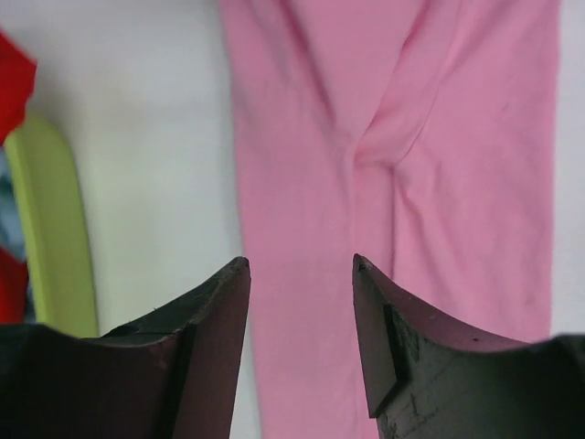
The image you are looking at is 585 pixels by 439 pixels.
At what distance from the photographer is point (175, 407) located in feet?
0.215

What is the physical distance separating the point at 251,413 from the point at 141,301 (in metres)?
0.149

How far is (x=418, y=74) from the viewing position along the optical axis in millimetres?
254

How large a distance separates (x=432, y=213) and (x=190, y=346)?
0.237m

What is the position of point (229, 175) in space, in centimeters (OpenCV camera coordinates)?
(-5.6, -3.8, 29.9)

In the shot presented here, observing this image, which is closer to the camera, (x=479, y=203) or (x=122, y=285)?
(x=479, y=203)

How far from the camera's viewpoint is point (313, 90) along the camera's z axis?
268mm

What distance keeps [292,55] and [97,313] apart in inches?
11.75

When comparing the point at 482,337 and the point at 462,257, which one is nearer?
the point at 482,337

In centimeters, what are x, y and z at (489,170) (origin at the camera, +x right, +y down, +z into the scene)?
(14.1, -3.6, 26.0)

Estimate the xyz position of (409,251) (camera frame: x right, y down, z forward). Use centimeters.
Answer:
(8.8, 2.4, 27.9)

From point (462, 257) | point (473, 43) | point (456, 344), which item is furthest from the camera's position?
point (462, 257)

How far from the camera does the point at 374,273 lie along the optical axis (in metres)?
0.119

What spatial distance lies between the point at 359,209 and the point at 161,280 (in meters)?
0.192

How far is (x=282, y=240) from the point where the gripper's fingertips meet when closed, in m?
0.148

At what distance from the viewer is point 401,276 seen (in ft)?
0.930

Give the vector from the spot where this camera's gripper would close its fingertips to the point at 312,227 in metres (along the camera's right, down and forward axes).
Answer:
(0.011, -0.013, 0.141)

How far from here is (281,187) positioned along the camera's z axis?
28.8 cm

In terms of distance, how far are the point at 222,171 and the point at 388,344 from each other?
24.2 centimetres

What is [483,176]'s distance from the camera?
10.29 inches

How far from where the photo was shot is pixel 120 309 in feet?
1.122

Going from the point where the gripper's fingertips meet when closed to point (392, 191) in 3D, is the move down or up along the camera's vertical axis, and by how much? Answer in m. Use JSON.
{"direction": "up", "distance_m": 0.041}

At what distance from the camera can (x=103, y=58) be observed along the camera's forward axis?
30.2cm

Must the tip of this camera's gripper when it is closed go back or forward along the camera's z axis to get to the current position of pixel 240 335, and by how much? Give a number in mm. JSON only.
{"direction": "back", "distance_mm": 21}

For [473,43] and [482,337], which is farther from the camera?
[473,43]

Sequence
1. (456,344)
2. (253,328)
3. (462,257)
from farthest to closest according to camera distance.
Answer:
(253,328) > (462,257) > (456,344)

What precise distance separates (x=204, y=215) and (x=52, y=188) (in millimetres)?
118
